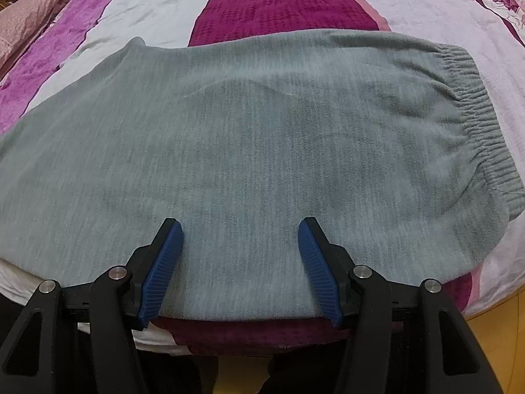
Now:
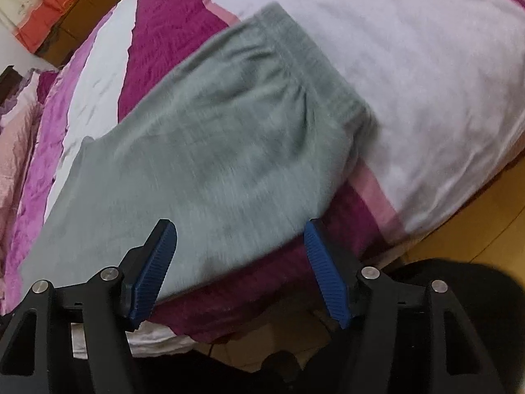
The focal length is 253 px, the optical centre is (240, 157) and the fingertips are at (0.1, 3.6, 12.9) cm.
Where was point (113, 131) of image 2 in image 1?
[190, 51]
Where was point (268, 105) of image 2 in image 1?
[439, 149]
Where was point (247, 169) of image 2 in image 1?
[391, 205]
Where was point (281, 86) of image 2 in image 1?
[456, 140]
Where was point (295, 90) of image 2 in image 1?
[472, 154]
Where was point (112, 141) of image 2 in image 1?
[181, 62]
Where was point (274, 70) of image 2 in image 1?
[453, 117]
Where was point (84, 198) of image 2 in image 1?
[105, 109]
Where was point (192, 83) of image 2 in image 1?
[346, 61]
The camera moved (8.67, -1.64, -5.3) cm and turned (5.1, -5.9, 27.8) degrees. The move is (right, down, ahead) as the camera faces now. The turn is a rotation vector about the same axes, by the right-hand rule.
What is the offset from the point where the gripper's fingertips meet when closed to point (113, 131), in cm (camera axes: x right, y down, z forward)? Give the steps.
In image 1: (190, 51)
Lens distortion: too large to triangulate
Depth by eye ≈ 24.9 cm
Right of the camera ≈ -13.7 cm
Down from the camera ≈ -2.8 cm
Offset = (right, down, depth) - fingertips = (-13.7, -2.8, 24.9) - (0.1, 3.6, 12.9) = (-13.8, -6.4, 12.0) cm
Between the fingers? no
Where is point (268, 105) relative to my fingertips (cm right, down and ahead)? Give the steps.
In image 1: (439, 149)
Lens distortion: too large to triangulate
Depth by eye ≈ 14.9 cm
Right of the camera = (x - centre x) · depth / focal length = (268 - 240) · 14.9 / 253 = 1.6 cm
Down from the camera = (y - centre y) · depth / focal length = (105 - 157) · 14.9 / 253 = -3.1 cm
Offset = (right, down, depth) - fingertips = (1.6, -3.1, 14.9) - (0.1, 3.6, 12.9) = (1.5, -6.7, 2.0) cm
Between the fingers? no
